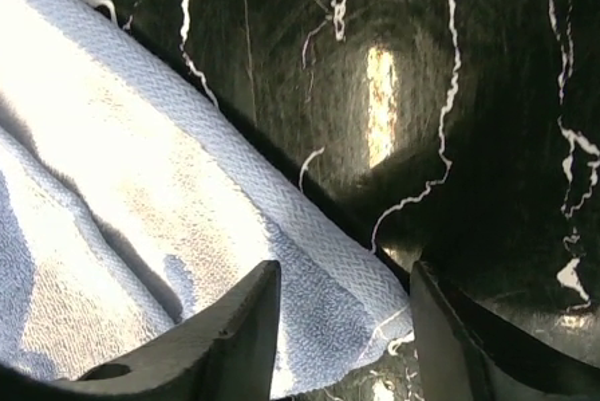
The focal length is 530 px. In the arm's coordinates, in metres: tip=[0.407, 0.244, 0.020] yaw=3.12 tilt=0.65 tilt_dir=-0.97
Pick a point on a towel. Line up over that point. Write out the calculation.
Towel: at (99, 200)
Going straight down, the gripper lands at: (351, 268)
Error right in the picture ≈ -0.098 m
Error up in the picture ≈ 0.008 m
Picture right, in the arm's axes = (cos(yaw), sin(yaw)) = (cos(3.12), sin(3.12)) = (-1.000, 0.022)
Picture up, in the arm's axes = (-sin(yaw), cos(yaw)) = (-0.022, -1.000)
Move = error right × picture right + error up × picture up = -0.098 × (-1.000, 0.022) + 0.008 × (-0.022, -1.000) = (0.098, -0.010) m
Goal = tip + move = (0.407, 0.244) + (0.098, -0.010) = (0.505, 0.234) m
Length of the move = √(0.098² + (-0.010)²) = 0.099 m
Lined up before the move (within 0.02 m)? 0.099 ≥ 0.02, so no
